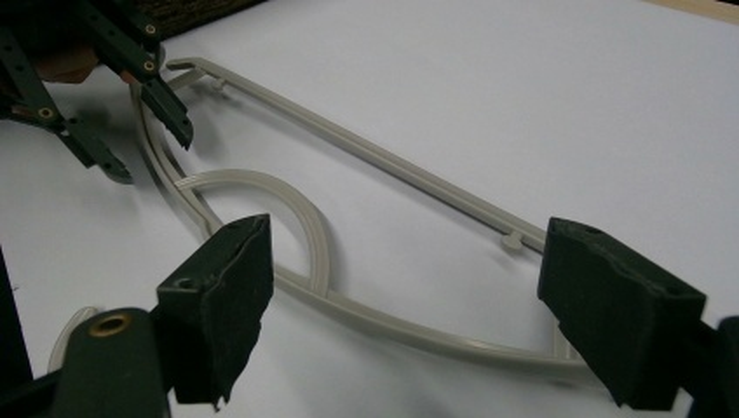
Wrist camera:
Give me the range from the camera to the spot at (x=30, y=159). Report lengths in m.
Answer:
It's 0.264 m away.
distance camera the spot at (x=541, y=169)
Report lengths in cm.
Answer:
Depth: 22.1 cm.
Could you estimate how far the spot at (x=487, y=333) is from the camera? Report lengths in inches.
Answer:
Its depth is about 6.4 in.
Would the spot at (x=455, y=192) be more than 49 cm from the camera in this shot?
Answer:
no
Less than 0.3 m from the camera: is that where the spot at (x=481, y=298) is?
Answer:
yes
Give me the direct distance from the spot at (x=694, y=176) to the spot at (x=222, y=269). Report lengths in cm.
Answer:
approx 25.1 cm
